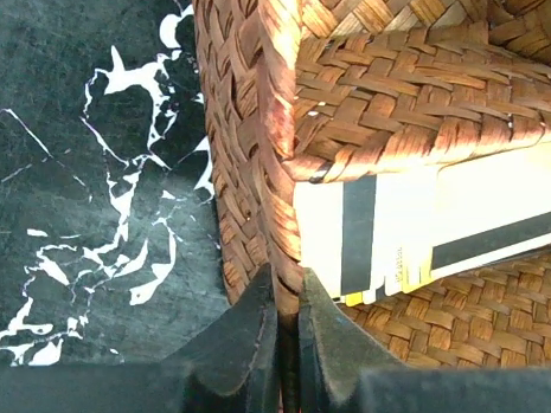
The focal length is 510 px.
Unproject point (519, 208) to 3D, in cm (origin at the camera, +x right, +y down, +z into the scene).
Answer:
(10.3, 0.1, 21.1)

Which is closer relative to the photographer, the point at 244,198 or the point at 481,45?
the point at 244,198

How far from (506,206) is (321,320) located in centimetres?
14.2

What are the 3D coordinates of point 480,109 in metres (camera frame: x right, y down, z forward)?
(0.048, -0.023, 0.118)

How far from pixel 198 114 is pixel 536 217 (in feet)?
0.493

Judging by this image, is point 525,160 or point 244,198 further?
point 525,160

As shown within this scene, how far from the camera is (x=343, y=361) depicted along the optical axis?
0.078 meters

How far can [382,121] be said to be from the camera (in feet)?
0.372

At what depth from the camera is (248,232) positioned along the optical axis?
0.133 m

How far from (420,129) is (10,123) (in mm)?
123

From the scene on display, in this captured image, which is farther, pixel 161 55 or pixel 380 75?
pixel 161 55

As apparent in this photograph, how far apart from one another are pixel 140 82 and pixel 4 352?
118 millimetres

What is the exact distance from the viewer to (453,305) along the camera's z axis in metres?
0.210

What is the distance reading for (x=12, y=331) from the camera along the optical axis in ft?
0.639

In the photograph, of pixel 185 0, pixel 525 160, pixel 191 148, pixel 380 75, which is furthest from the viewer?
pixel 525 160

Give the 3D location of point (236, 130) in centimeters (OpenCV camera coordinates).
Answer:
(-0.9, -1.7, 11.9)

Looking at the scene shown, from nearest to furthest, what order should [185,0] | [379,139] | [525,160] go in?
[379,139] → [185,0] → [525,160]

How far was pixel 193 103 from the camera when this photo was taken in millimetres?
170

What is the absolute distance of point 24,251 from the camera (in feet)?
0.593

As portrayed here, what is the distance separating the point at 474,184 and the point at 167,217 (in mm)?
117

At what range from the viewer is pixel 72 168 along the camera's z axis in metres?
0.171

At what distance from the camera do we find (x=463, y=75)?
0.135 metres
